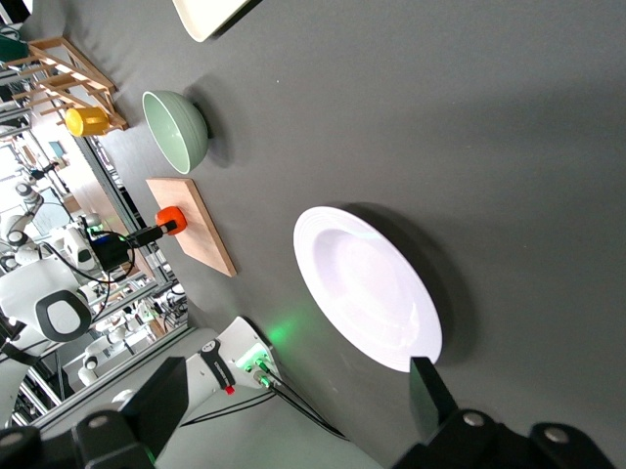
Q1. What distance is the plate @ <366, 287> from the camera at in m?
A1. 0.461 m

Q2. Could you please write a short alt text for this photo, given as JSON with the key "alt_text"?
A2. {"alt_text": "A sideways view from a robot's gripper of kitchenware on a tabletop, with robot arms in the background"}

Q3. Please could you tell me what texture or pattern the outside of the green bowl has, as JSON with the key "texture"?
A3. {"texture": "fine ridges or lines"}

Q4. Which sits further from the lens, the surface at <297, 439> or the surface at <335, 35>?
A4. the surface at <297, 439>

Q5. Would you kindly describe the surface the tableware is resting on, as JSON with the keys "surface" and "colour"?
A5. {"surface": "smooth tabletop", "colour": "dark grey"}

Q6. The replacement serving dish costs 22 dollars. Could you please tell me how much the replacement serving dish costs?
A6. 22 dollars

